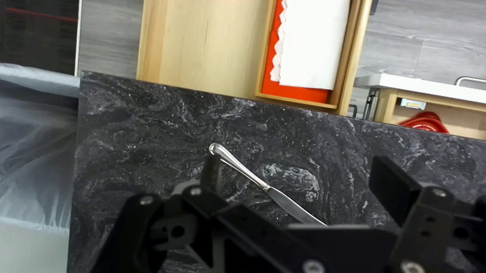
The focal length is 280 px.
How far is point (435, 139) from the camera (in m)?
0.41
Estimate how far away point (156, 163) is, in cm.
44.6
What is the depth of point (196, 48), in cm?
56.3
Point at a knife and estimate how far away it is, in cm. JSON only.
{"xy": [284, 201], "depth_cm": 43.7}
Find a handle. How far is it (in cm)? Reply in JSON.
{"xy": [237, 164], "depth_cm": 43.1}
